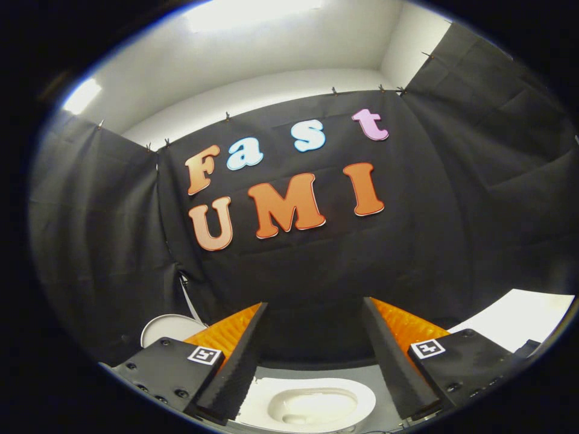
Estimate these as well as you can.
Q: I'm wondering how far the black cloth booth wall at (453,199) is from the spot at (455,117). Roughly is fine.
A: 65 cm.
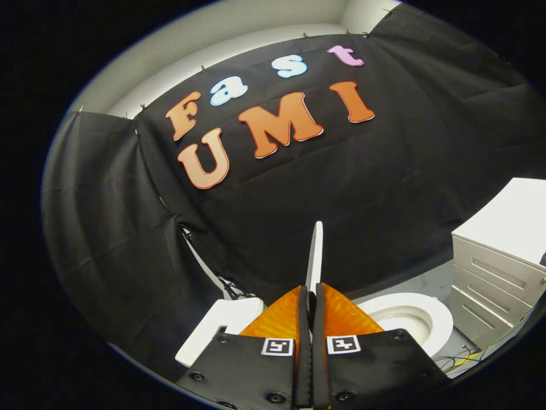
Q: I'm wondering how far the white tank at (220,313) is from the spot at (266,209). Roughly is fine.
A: 72 cm.
